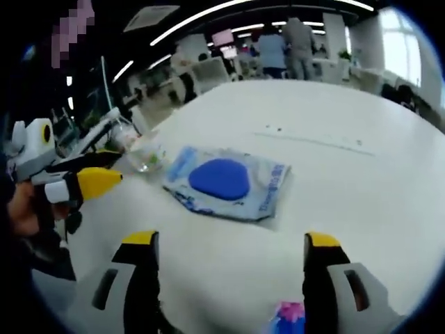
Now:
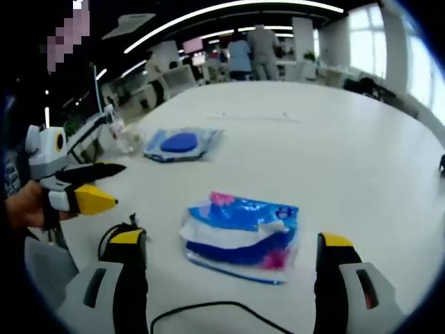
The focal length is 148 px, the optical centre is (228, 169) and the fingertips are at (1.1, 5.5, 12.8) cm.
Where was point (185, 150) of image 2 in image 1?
[231, 199]
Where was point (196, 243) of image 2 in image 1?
out of view
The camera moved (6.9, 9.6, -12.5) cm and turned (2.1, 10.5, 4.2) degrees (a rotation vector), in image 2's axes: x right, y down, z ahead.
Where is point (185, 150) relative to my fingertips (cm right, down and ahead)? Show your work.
Same point in image 1: (231, 199)
Lens distortion: small
Corrected for the turn = (231, 199) rotated by (-2.1, -10.5, -4.2) degrees = (206, 206)
Parallax in y = 206 − 150 = 56 px
Pixels from centre = 206 − 169 = 37 px
Depth = (focal length × move down − pixels from centre × move ahead) ÷ parallax = (148 × 9.6 − 37 × (-12.5)) ÷ 56 = (1420.8 − (-462.5)) ÷ 56 = 1883.3 ÷ 56 = 33.6 cm
Right of the camera ≈ -10.1 cm
Down from the camera ≈ -4.5 cm
Offset = (right, down, depth) − fingertips = (-10.1, -4.5, 33.6) − (1.1, 5.5, 12.8) = (-11.2, -10.0, 20.8) cm
Between the fingers? no
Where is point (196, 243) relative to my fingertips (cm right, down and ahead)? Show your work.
Same point in image 1: out of view, so can't triangulate
Depth ≈ 15.6 cm
Right of the camera ≈ -3.8 cm
Down from the camera ≈ 8.8 cm
Offset = (right, down, depth) − fingertips = (-3.8, 8.8, 15.6) − (1.1, 5.5, 12.8) = (-4.9, 3.3, 2.8) cm
Between the fingers? no
